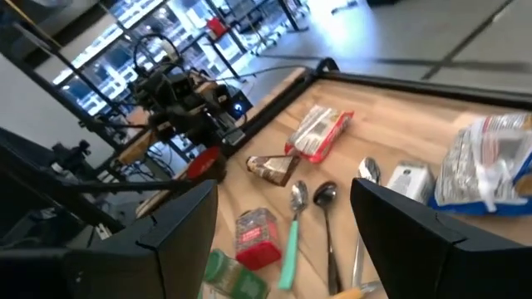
narrower than 3 cm, the spice jar at <258, 239>? No
At what distance from the camera does the spoon at <326, 191> appear? 45.5 cm
What's the distance between the spoon at <326, 191> and the spice jar at <258, 239>? 13.7 cm
